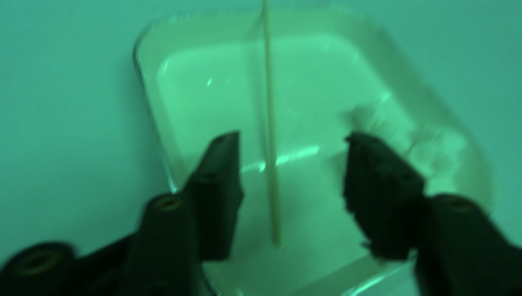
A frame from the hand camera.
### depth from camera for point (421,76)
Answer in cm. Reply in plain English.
20.0 cm or so.

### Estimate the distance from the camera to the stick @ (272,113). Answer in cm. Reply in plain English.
Maybe 15.5 cm.

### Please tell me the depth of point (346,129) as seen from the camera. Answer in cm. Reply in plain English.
Looks like 15.9 cm.

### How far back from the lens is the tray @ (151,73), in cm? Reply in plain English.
About 14.6 cm.

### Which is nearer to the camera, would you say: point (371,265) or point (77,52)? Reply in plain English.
Point (371,265) sits closer.

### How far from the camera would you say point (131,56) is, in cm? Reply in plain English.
15.8 cm from the camera.

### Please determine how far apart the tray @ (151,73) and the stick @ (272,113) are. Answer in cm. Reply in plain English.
Looks like 6.5 cm.

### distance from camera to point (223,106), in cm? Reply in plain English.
Somewhere near 15.1 cm.

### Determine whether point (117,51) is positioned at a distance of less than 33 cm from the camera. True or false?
True.

